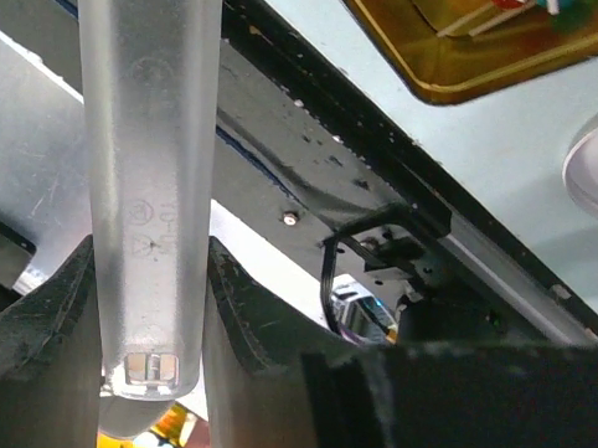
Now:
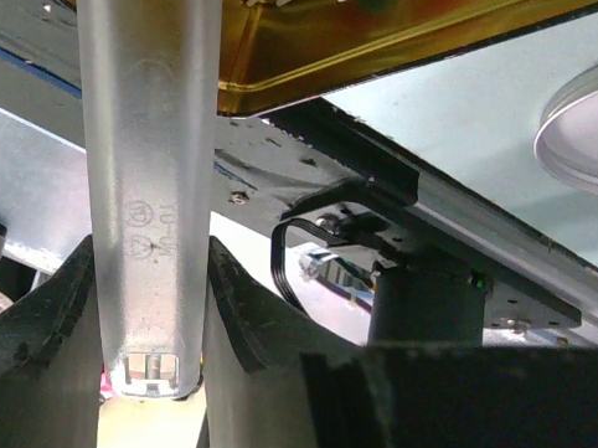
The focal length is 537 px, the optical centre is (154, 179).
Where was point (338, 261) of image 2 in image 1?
[360, 303]
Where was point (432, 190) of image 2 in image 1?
[464, 225]
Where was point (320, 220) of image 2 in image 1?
[362, 243]
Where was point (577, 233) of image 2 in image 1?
[587, 275]
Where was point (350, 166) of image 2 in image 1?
[398, 191]
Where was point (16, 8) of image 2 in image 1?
hidden
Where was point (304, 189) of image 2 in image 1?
[352, 213]
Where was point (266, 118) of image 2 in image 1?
[336, 135]
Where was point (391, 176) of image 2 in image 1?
[430, 206]
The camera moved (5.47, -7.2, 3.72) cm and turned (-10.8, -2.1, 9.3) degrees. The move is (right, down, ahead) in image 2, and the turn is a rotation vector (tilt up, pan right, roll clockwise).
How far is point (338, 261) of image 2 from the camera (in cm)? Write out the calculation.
Match in image 1: (360, 303)
Lens distortion: small
Corrected for the turn = (360, 303) rotated by (10.8, 2.1, -9.3) degrees = (388, 165)
Parallax in y = 165 − 261 = -96 px
Pixels from centre = 165 − 179 = -14 px
Depth = (focal length × move down − pixels from centre × move ahead) ÷ parallax = (537 × (-7.2) − (-14) × 3.72) ÷ (-96) = (-3866.4 − (-52.08)) ÷ (-96) = -3814.32 ÷ (-96) = 39.7 cm
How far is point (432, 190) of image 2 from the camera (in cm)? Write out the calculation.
Match in image 1: (464, 225)
Lens distortion: small
Corrected for the turn = (464, 225) rotated by (10.8, 2.1, -9.3) degrees = (489, 70)
Parallax in y = 70 − 190 = -120 px
Pixels from centre = 70 − 179 = -109 px
Depth = (focal length × move down − pixels from centre × move ahead) ÷ parallax = (537 × (-7.2) − (-109) × 3.72) ÷ (-120) = (-3866.4 − (-405.48)) ÷ (-120) = -3460.92 ÷ (-120) = 28.8 cm
